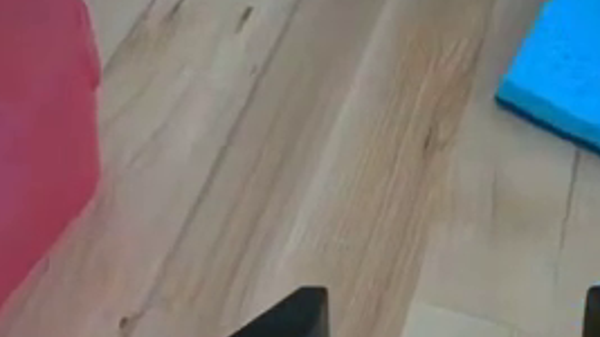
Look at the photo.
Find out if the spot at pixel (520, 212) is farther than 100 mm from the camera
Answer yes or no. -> yes
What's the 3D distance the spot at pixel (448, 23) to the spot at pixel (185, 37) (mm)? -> 105 mm
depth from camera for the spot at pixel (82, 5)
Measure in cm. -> 20.1 cm
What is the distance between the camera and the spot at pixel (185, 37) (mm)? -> 289 mm
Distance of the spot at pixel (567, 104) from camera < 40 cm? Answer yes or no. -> yes
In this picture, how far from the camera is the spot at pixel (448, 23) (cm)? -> 29.8 cm
